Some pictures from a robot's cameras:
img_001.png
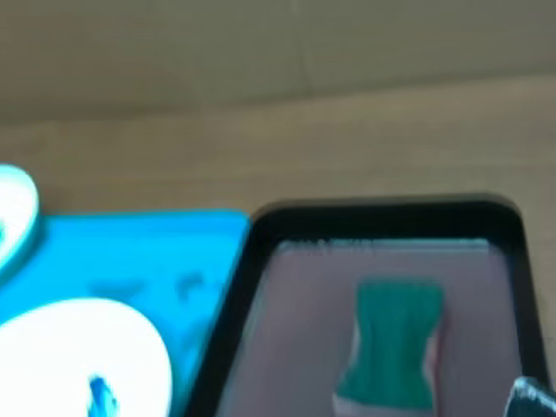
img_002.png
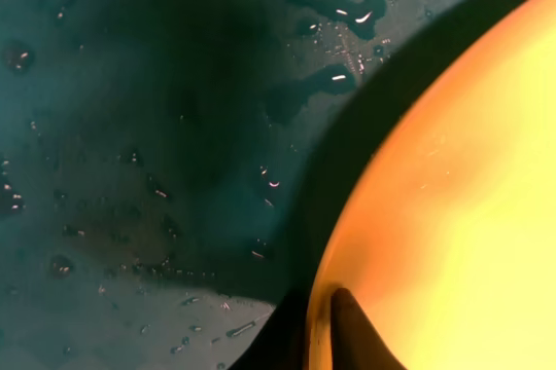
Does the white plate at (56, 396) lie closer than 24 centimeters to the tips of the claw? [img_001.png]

No

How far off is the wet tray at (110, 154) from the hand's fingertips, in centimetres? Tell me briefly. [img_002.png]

6.5 centimeters, roughly.

